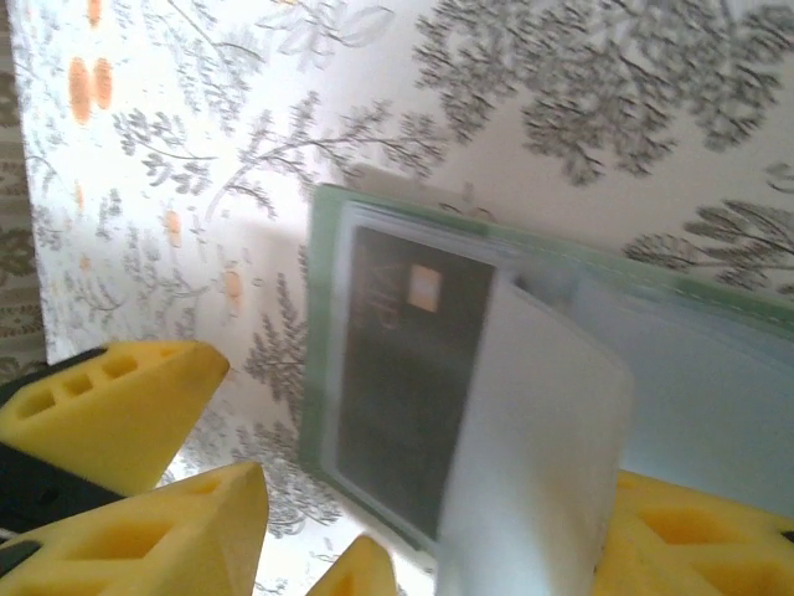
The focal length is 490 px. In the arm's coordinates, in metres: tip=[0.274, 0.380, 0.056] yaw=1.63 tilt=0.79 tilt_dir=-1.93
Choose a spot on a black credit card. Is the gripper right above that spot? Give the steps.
Black credit card: pixel (419, 297)
Going straight down, the gripper lands at: (482, 438)
Gap right in the image ~ -0.024 m
Gap up in the image ~ 0.030 m
Image right, in the arm's axes = (cos(yaw), sin(yaw)) = (cos(1.63), sin(1.63)) = (-0.059, 0.998)
Image up, in the arm's axes = (-sin(yaw), cos(yaw)) = (-0.998, -0.059)
Move = gap right * image right + gap up * image up = -0.024 * (-0.059, 0.998) + 0.030 * (-0.998, -0.059) = (-0.029, -0.026) m
Goal = tip + move = (0.274, 0.380) + (-0.029, -0.026) = (0.245, 0.354) m
Length of the move = sqrt((-0.029)**2 + (-0.026)**2) = 0.039 m
Lined up (within 0.02 m)? 0.039 >= 0.02, so no
